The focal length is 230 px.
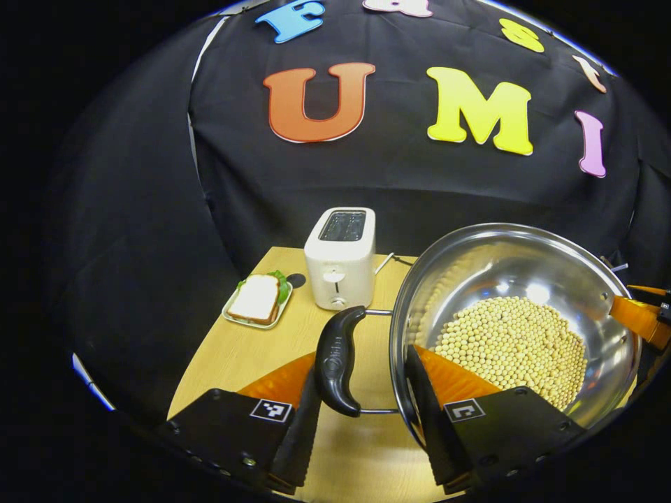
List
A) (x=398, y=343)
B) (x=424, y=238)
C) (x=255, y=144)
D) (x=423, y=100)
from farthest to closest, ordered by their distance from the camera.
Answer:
(x=424, y=238)
(x=255, y=144)
(x=423, y=100)
(x=398, y=343)

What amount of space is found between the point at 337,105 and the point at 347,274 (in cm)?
47.6

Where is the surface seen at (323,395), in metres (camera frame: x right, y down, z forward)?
(-0.011, 0.087, 0.098)

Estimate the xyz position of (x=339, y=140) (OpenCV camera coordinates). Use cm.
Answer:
(-0.2, -32.6, 51.7)

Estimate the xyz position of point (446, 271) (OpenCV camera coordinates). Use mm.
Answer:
(102, 21, 188)

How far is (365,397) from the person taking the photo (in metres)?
0.270

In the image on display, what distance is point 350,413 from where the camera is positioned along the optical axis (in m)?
0.089

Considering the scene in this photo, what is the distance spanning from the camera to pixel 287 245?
72.2cm

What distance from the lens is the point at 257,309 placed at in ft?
1.326

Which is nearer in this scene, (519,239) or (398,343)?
(398,343)

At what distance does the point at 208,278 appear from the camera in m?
0.675

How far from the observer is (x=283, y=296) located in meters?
0.450

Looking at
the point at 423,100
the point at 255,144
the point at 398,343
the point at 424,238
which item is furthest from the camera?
the point at 424,238

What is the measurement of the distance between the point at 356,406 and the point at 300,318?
1.121 ft

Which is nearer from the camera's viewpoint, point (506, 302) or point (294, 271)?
point (506, 302)

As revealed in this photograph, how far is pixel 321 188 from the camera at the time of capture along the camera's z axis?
601 mm

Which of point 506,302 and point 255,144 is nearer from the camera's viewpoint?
point 506,302

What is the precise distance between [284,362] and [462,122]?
74.2 cm

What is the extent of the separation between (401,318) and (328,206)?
0.536 meters

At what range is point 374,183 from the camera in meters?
0.574

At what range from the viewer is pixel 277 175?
590mm

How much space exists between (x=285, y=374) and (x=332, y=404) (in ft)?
0.104

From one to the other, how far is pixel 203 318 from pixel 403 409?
0.801 metres
